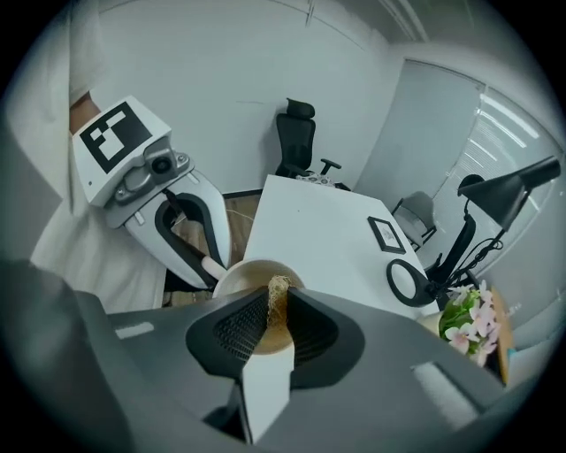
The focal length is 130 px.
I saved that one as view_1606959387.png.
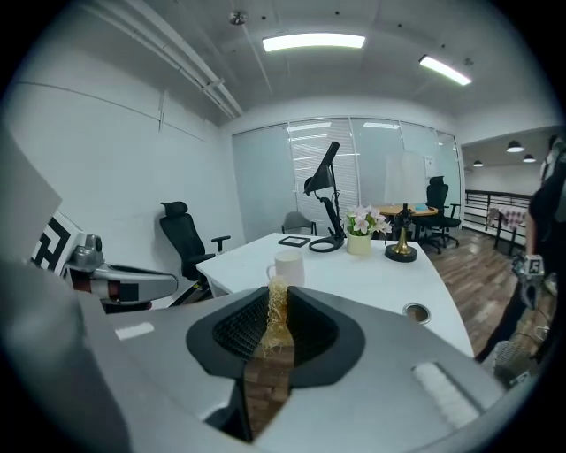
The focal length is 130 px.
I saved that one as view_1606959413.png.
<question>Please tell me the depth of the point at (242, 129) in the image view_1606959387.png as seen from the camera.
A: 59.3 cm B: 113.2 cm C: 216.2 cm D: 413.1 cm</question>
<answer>B: 113.2 cm</answer>
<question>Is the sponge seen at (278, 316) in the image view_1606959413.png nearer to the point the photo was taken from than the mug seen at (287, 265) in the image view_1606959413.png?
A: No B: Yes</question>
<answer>B: Yes</answer>
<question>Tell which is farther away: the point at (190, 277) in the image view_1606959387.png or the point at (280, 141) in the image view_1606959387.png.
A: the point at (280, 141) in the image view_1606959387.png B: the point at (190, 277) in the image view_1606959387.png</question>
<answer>A: the point at (280, 141) in the image view_1606959387.png</answer>
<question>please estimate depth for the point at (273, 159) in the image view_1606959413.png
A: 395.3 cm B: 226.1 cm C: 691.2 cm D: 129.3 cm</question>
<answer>B: 226.1 cm</answer>
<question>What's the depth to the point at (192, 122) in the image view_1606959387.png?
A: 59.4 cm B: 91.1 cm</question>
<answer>B: 91.1 cm</answer>
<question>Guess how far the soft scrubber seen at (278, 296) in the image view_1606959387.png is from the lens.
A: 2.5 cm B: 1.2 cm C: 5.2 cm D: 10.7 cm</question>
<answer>D: 10.7 cm</answer>
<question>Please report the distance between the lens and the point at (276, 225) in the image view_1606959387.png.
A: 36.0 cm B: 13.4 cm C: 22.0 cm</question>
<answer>A: 36.0 cm</answer>
